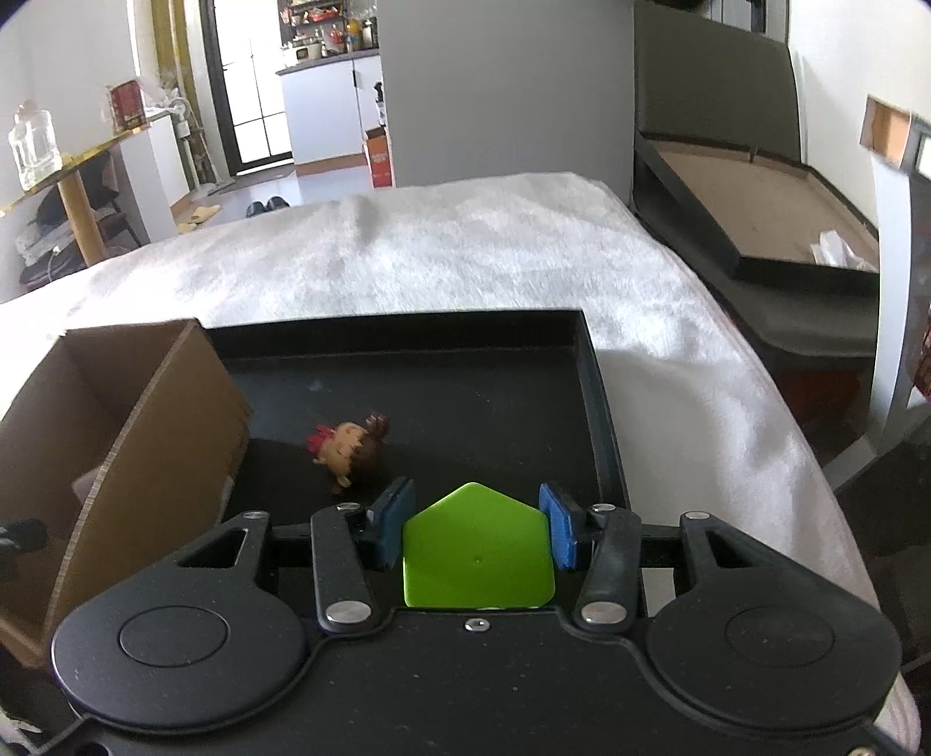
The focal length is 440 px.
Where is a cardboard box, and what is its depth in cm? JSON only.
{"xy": [144, 405], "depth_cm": 14.4}
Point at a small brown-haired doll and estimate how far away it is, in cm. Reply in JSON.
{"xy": [350, 450], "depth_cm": 20.6}
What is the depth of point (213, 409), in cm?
19.2
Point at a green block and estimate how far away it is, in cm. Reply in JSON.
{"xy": [476, 549], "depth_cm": 11.1}
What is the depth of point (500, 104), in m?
1.194
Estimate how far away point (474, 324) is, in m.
0.278
